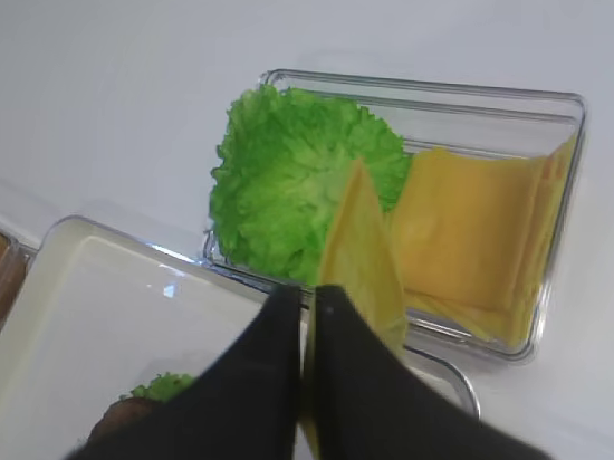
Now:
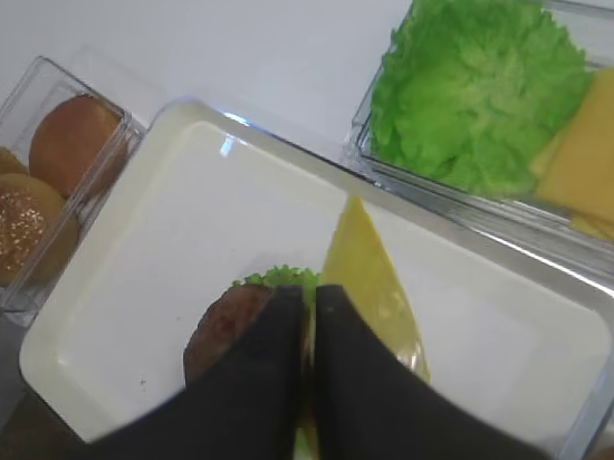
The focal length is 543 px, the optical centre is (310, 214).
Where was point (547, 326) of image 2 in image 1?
hidden
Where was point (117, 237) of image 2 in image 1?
[18, 361]
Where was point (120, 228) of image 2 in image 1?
[19, 352]
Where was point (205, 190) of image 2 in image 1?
[98, 302]
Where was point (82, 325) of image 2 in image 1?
out of view
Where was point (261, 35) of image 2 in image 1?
[141, 145]
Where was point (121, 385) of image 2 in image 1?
out of view
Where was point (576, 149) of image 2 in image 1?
[402, 229]
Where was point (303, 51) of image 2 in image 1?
[178, 157]
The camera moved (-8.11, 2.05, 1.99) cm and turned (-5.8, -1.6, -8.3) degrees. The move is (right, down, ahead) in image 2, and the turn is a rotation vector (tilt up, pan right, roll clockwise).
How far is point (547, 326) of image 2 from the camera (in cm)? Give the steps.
Match in image 1: hidden, so can't triangulate
Depth by eye ≈ 31.0 cm
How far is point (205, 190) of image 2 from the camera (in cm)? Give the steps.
Match in image 1: (98, 302)
Lens distortion: small
Corrected for the turn = (98, 302) rotated by (5.8, 1.6, 8.3) degrees = (111, 216)
Disparity in x = 111 − 205 = -94 px
Pixels from centre = 111 − 310 = -199 px
Depth = (focal length × move right − pixels from centre × move ahead) / disparity = (543 × (-8.11) − (-199) × 1.99) / (-94) = (-4403.73 − (-396.01)) / (-94) = -4007.72 / (-94) = 42.6 cm
